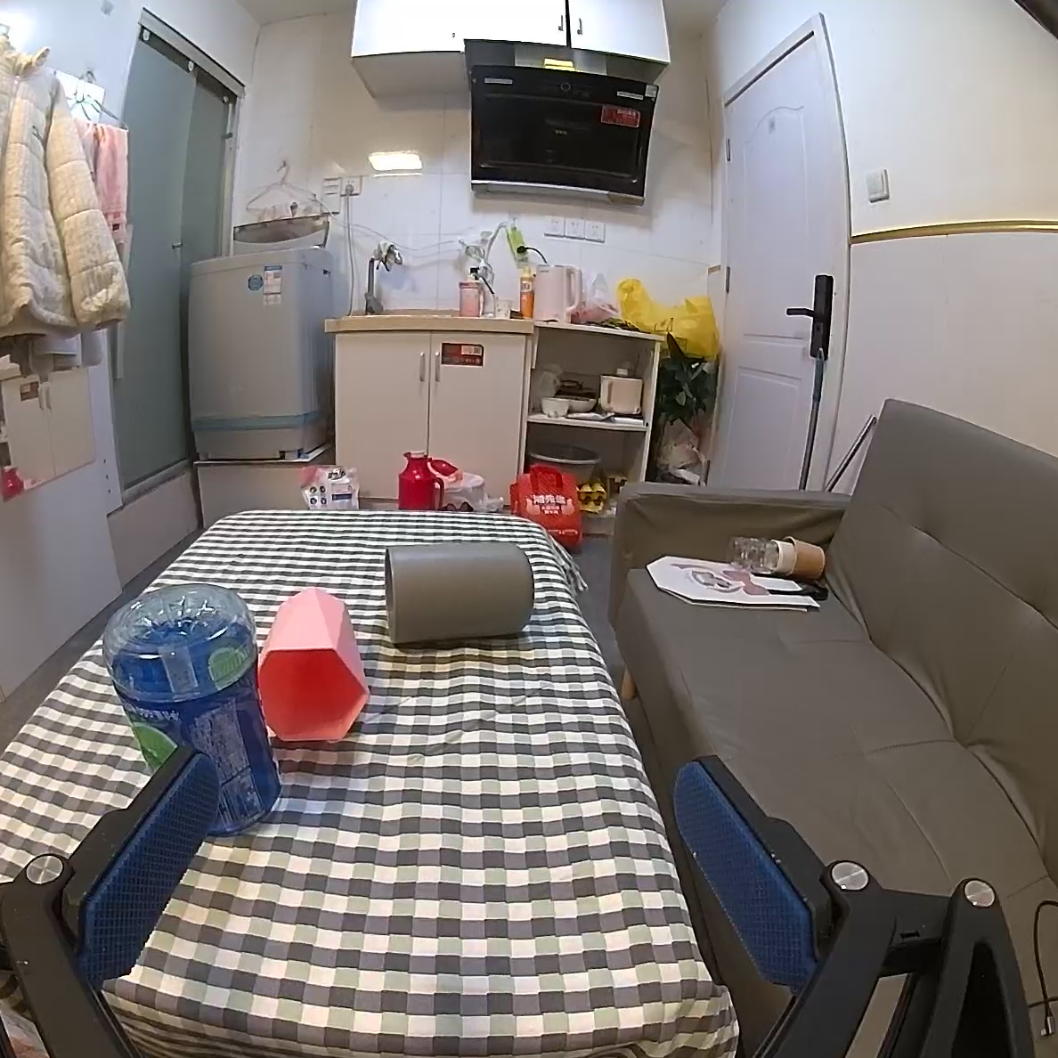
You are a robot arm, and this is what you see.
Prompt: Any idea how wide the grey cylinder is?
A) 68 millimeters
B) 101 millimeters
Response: A) 68 millimeters

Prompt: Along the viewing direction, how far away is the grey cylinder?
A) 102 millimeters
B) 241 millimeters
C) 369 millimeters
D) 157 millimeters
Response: C) 369 millimeters

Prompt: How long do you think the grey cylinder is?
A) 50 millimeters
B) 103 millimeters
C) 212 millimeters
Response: B) 103 millimeters

